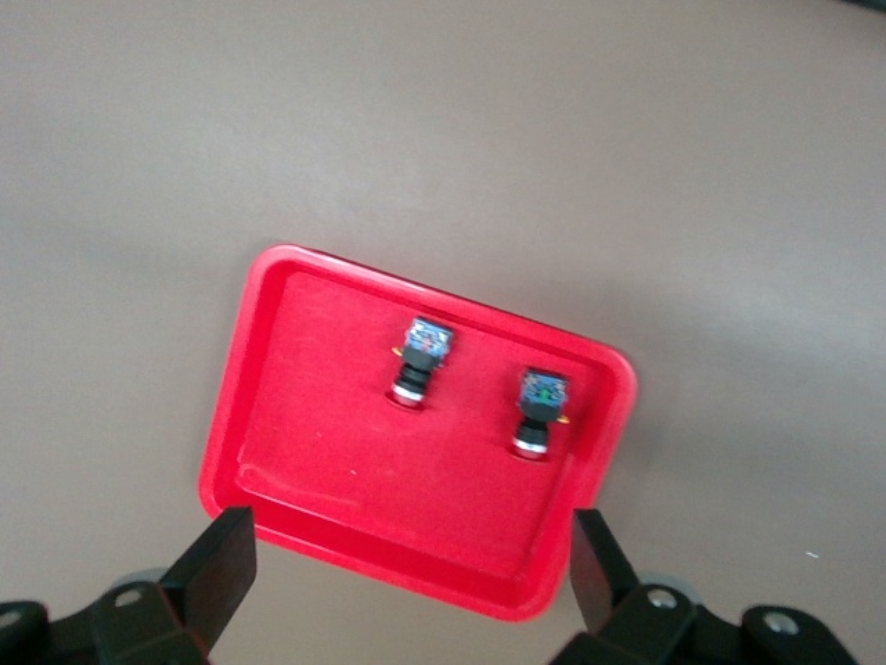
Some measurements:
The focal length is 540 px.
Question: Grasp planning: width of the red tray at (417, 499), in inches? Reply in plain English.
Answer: 13.0 inches

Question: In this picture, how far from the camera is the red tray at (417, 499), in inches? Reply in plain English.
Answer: It's 19.5 inches away.

